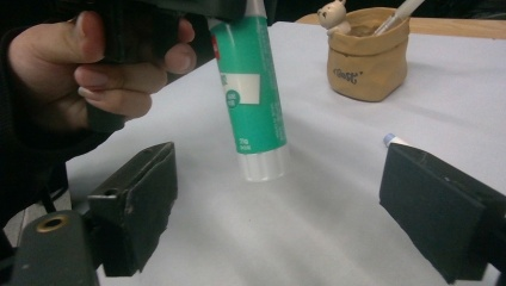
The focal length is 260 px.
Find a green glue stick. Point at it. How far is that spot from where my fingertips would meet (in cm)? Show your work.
Where the fingertips would meet: at (273, 157), depth ≈ 11.2 cm
Green glue stick: at (241, 44), depth ≈ 10.6 cm
Forward = object depth - fingertip depth = 10.6 - 11.2 = -0.6 cm
Right of the fingertips ≈ -1.3 cm
Down from the fingertips ≈ -4.7 cm
Total distance = √(forward² + right² + down²) = √((-0.6)² + (-1.3)² + (-4.7)²) = 4.9 cm
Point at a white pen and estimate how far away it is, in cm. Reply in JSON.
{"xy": [389, 23], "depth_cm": 25.2}
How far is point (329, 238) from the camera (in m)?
0.189
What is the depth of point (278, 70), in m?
0.410
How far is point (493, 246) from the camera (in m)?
0.061
